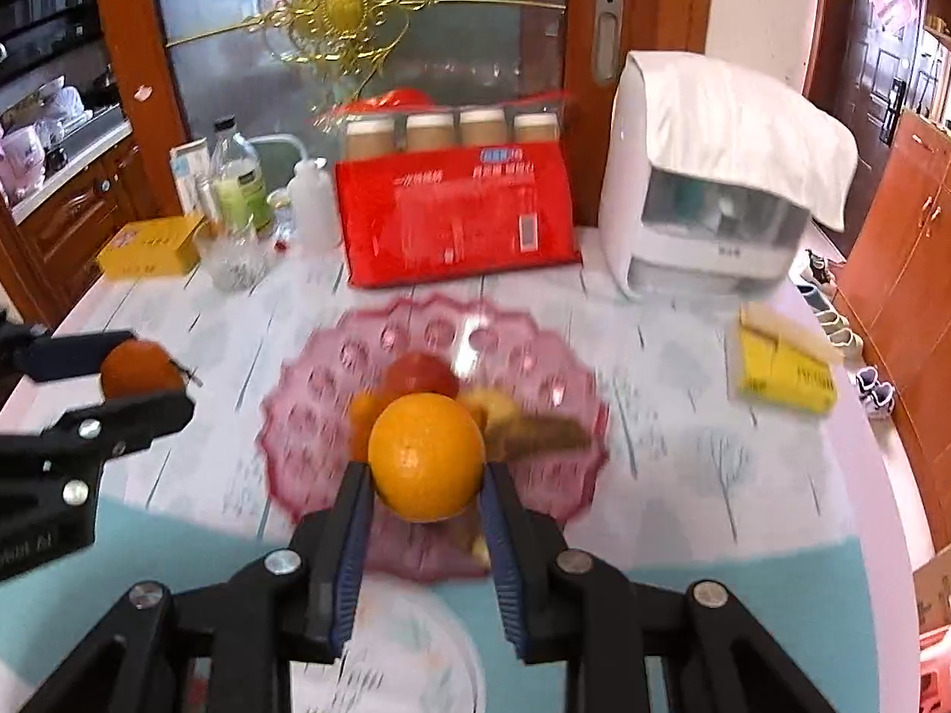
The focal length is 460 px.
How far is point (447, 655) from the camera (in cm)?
28.4
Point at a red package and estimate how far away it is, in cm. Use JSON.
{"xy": [460, 210], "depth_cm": 50.9}
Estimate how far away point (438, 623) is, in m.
0.30
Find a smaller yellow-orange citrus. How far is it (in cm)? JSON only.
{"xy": [426, 445], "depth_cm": 11.4}
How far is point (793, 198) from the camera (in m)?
0.35
